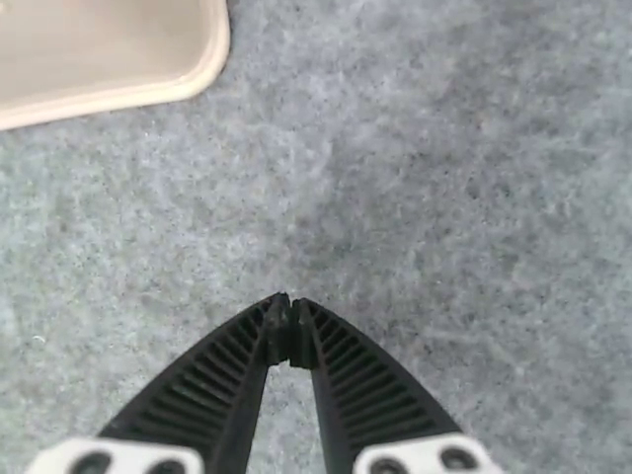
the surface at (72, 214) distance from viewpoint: 5.7 in.
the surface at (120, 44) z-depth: 4.3 in.
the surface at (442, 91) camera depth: 5.1 in.
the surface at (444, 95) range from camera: 5.0 in.
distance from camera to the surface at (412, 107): 5.1 in.
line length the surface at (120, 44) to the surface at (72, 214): 2.4 in.
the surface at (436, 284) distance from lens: 5.0 in.
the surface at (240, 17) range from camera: 5.4 in.
